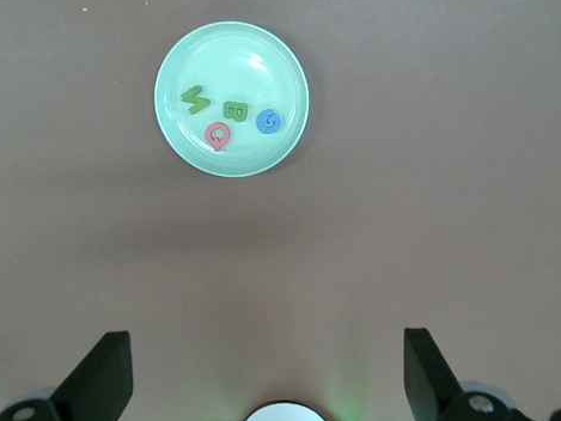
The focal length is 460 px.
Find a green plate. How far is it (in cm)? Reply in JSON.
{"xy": [230, 89], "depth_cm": 61.1}
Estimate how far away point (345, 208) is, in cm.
64.5
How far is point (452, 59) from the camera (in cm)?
60.1
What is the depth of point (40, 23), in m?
0.601
